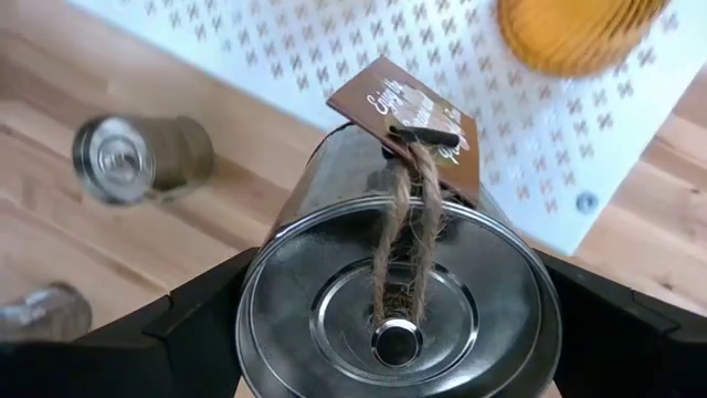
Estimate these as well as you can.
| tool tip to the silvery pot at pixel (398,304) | 0.028 m |
